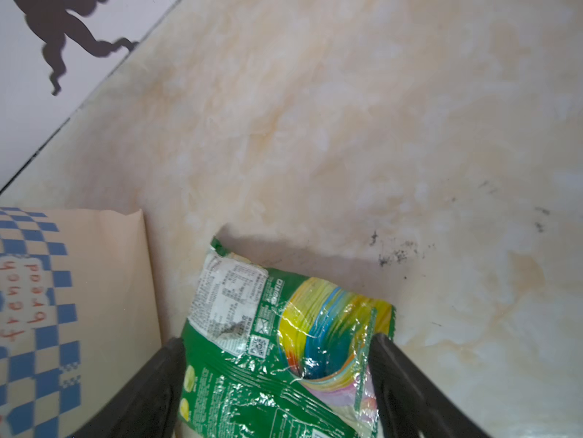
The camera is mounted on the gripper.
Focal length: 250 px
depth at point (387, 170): 7 in.
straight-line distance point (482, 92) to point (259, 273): 7 in.
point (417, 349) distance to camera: 6 in.
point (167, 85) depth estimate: 12 in.
